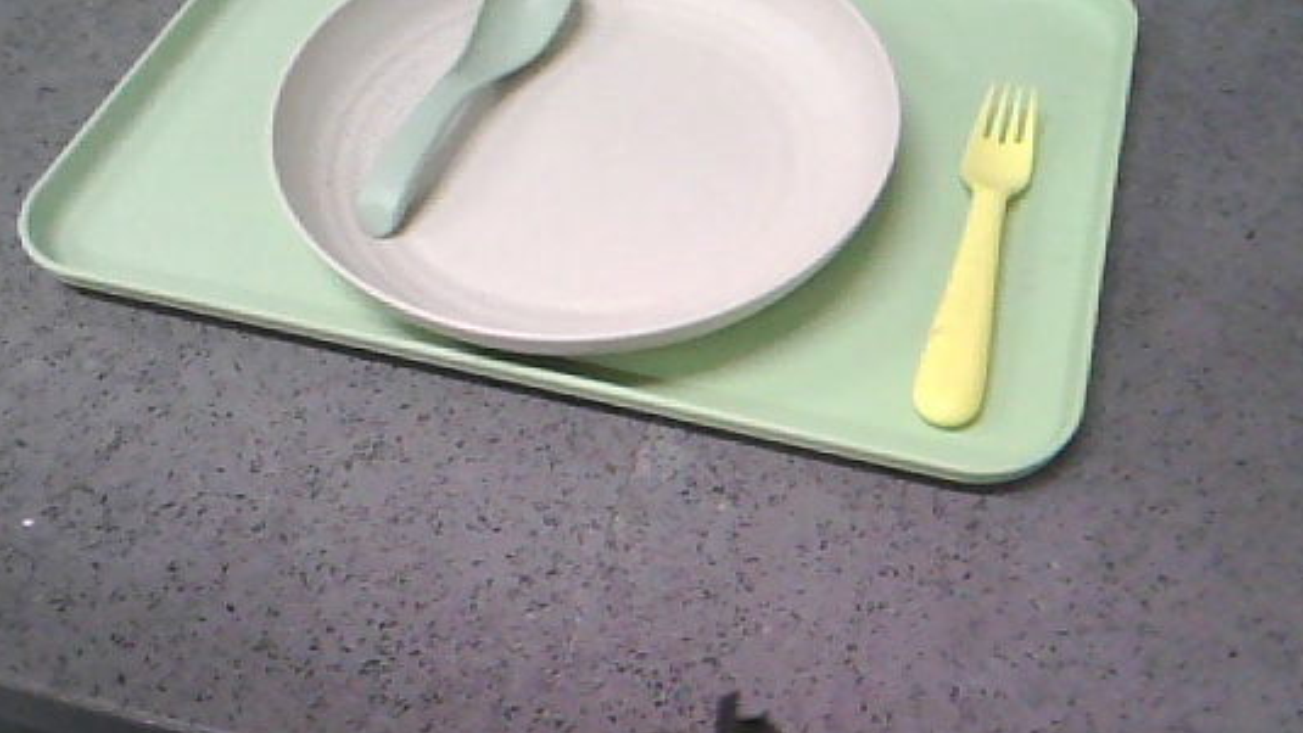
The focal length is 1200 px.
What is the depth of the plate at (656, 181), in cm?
41.9
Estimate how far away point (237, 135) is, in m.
0.468
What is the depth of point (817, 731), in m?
0.333
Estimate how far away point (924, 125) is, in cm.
46.5
